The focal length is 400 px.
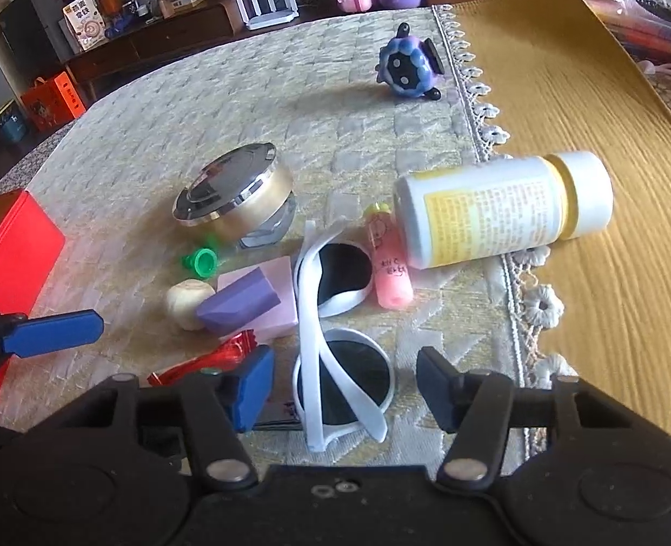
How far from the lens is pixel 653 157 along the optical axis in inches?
8.39

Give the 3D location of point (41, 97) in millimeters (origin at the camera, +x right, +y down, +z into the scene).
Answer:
(-1769, -1026, 1762)

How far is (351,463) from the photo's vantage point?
0.494 feet

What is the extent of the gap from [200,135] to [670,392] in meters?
0.39

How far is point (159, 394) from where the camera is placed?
85mm

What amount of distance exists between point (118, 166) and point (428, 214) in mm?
324

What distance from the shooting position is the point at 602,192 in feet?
0.52

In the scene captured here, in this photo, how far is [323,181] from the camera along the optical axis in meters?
0.26

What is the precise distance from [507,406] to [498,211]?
0.360ft

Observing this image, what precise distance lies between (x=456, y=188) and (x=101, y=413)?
0.505 feet

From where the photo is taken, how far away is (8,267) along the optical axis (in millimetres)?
232

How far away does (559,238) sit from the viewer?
18.0 cm

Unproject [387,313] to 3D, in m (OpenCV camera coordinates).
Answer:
(0.024, 0.019, 0.190)

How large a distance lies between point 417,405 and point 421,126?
0.20 metres

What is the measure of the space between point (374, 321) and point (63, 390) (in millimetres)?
193

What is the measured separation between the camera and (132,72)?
194.3cm

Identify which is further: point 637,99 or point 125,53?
point 125,53

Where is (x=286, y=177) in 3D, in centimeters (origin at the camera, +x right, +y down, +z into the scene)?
(-2.9, -5.6, 23.1)

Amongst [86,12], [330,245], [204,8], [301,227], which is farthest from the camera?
[86,12]

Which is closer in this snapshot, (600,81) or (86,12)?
(600,81)

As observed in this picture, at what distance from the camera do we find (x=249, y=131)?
322 mm

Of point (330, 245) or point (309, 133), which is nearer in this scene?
point (330, 245)

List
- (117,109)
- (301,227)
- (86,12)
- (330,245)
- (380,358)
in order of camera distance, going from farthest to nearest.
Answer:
(86,12)
(117,109)
(301,227)
(330,245)
(380,358)
